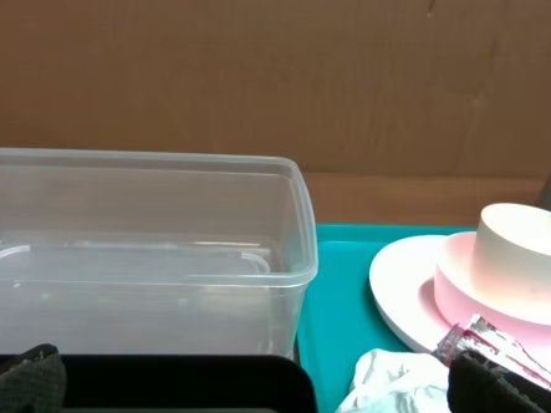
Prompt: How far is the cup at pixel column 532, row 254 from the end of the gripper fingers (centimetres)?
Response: Close to 26.2 centimetres.

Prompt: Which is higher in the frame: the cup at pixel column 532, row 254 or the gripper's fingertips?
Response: In the frame, the cup at pixel column 532, row 254 appears higher than the gripper's fingertips.

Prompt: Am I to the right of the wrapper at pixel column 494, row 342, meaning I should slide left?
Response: No.

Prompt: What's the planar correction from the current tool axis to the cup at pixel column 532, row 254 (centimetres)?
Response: Move 18.9 centimetres right and 6.7 centimetres down.

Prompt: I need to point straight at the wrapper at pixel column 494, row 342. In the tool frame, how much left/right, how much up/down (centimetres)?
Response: It's 14.3 centimetres right and 9.8 centimetres down.

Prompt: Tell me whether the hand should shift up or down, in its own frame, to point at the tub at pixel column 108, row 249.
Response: Shift down.

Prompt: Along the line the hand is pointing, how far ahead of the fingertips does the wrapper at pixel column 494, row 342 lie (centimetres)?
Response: 11.6 centimetres or so.

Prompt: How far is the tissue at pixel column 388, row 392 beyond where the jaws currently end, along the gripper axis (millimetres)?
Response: About 90 millimetres, forward only.

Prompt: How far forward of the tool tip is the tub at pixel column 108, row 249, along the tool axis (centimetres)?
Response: Still 28.9 centimetres.

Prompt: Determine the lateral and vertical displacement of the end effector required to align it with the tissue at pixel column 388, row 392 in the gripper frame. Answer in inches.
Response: It's 2.9 inches right and 4.4 inches down.

